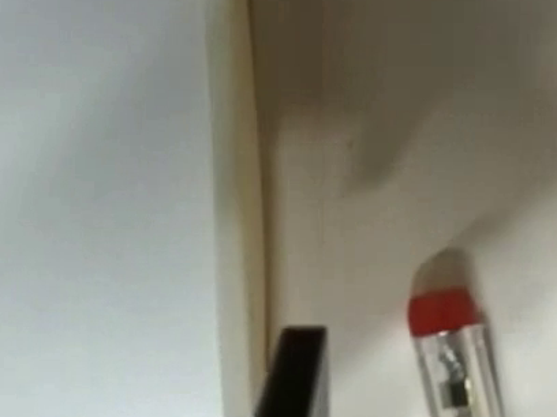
Question: Checking: how far is the red-ended marker at pixel 471,416 from pixel 448,175?
A: 5.6cm B: 8.3cm C: 12.3cm
Answer: A

Question: How far from the camera would you say the red-ended marker at pixel 471,416 is?
A: 11.3cm B: 44.9cm C: 22.5cm D: 89.2cm
Answer: C

Question: Pixel 6,289 to pixel 397,284, how far?
A: 5.9cm B: 8.4cm C: 4.2cm D: 12.0cm
Answer: B

Question: Let me know the depth of pixel 14,359.
A: 13.3cm B: 38.3cm C: 22.5cm
Answer: C

Question: What's the depth to pixel 6,289?
A: 22.4cm B: 44.6cm
Answer: A

Question: Let me know the depth of pixel 426,289.
A: 96.2cm B: 22.3cm C: 199.8cm D: 46.3cm
Answer: B

Question: What distance separates pixel 448,175 from the camera?
A: 22.0cm B: 58.2cm C: 35.8cm
Answer: A

Question: what is distance of pixel 449,340 to the camera
A: 210.4cm B: 22.4cm C: 47.2cm D: 99.7cm
Answer: B

